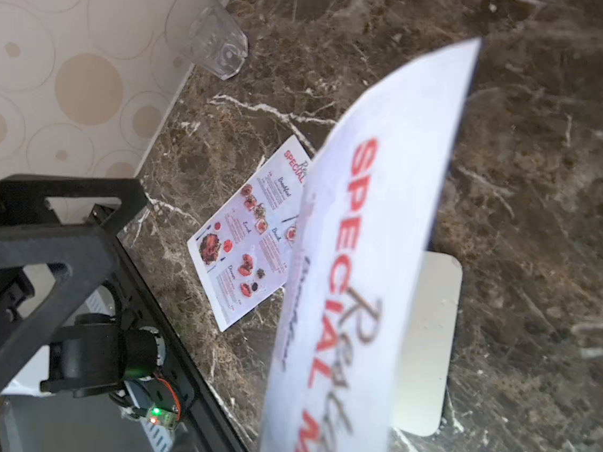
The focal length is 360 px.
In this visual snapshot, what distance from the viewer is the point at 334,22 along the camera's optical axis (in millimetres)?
451

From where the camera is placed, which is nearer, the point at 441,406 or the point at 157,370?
the point at 441,406

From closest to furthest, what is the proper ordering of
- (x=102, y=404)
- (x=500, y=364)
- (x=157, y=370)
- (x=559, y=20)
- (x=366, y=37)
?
(x=500, y=364) → (x=559, y=20) → (x=366, y=37) → (x=157, y=370) → (x=102, y=404)

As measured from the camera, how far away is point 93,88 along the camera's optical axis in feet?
1.762

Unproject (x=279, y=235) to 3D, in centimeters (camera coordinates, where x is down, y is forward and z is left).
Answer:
(1.2, 42.8, 2.9)

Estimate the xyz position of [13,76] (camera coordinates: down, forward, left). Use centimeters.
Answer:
(-19.6, 45.6, 40.5)

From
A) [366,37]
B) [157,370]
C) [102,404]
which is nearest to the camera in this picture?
[366,37]

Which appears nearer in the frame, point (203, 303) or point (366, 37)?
point (366, 37)

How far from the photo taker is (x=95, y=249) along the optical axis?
0.115 m

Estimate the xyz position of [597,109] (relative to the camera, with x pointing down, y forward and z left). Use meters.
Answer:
(-0.081, 0.316, -0.221)

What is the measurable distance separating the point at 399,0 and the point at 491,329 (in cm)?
32.3

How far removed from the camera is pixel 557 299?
0.991ft

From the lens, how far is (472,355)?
1.044 ft

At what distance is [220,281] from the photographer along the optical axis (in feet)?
1.505

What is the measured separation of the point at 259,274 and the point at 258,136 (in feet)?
0.556

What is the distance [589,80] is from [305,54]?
0.906 ft

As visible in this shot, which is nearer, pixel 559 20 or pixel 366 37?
pixel 559 20

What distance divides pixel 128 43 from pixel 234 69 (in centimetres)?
19.1

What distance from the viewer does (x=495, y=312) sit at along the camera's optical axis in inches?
12.51

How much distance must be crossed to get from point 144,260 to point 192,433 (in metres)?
0.253

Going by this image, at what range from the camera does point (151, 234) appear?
54.5 centimetres

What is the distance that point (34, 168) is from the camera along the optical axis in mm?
532

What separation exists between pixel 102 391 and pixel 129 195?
0.972 ft
